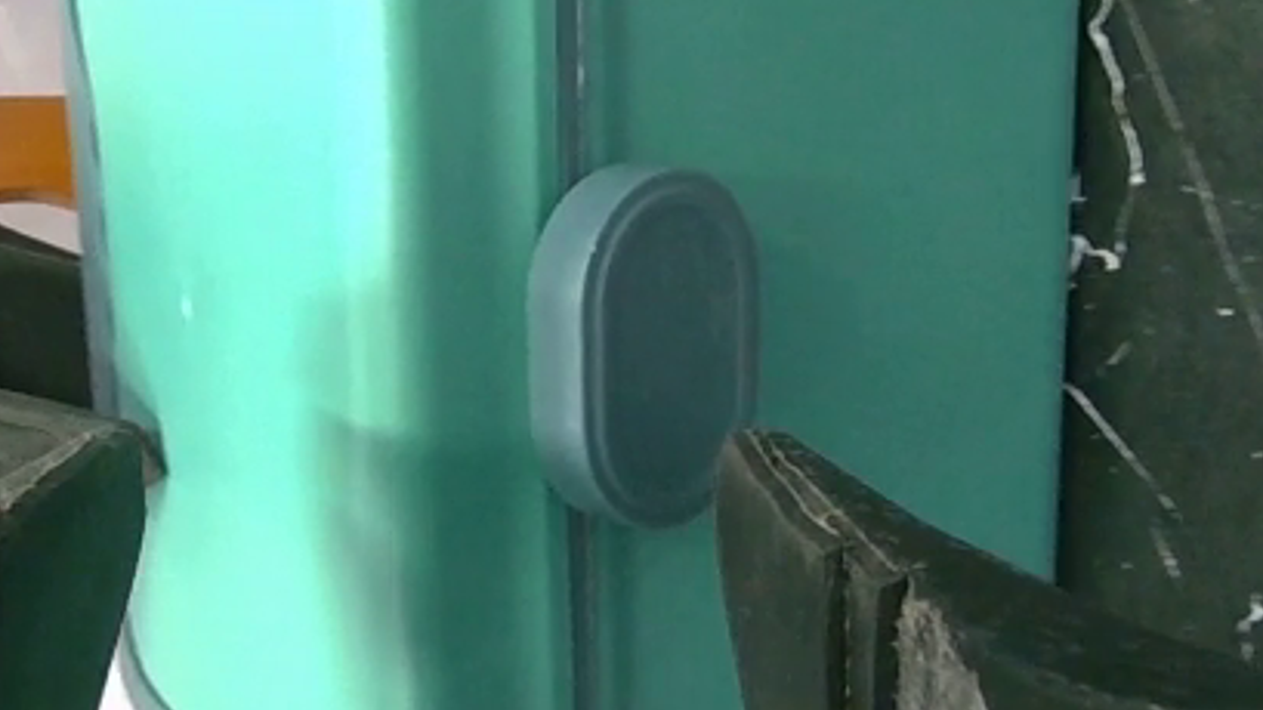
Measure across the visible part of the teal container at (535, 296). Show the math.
Actual size ≈ 19.3 cm
Opposite edges: (91, 296), (1063, 296)
Apparent size = 1063 - 91 = 972 px
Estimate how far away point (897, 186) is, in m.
0.197
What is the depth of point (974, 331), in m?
0.212
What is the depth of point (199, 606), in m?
0.223
